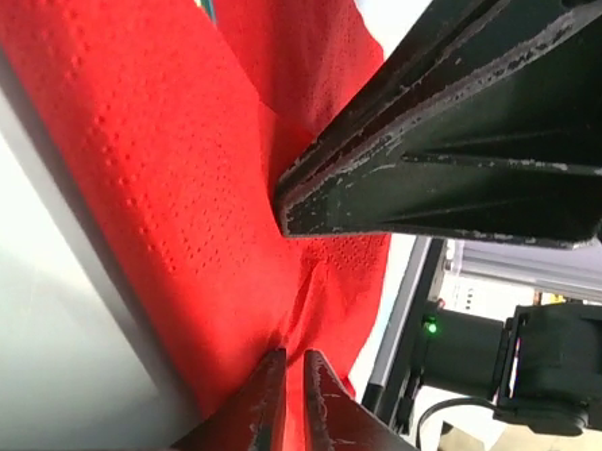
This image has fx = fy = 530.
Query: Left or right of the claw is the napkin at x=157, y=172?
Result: left
